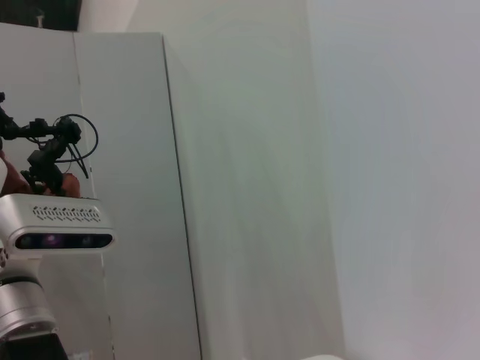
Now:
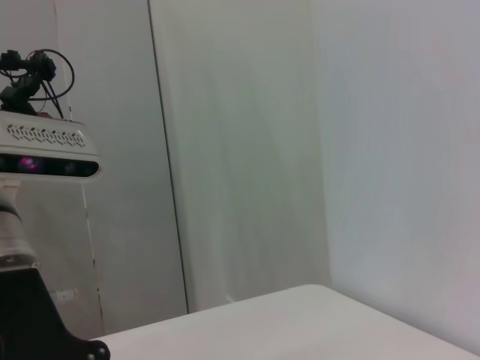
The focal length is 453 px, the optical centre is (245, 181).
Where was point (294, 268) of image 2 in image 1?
[309, 330]
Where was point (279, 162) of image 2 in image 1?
[292, 223]
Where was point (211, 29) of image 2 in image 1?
[226, 95]
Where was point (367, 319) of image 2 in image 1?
out of view
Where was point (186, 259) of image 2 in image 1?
[202, 318]
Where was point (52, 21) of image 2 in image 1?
[78, 88]
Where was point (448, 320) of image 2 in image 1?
out of view
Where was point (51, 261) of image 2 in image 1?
[69, 319]
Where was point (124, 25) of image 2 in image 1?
[145, 91]
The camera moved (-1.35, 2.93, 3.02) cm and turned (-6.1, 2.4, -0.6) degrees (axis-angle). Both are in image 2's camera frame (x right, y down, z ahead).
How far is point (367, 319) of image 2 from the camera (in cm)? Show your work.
In image 1: out of view, so can't triangulate
Estimated depth ≈ 65.0 cm
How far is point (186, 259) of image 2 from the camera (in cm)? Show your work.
In image 1: (202, 318)
Lens distortion: small
With the camera's turn undone = (202, 318) rotated by (6.1, -2.4, 0.6) degrees = (183, 267)
Shift in y = 267 − 259 = 8 px, too small to triangulate
Estimated depth ≈ 177.7 cm
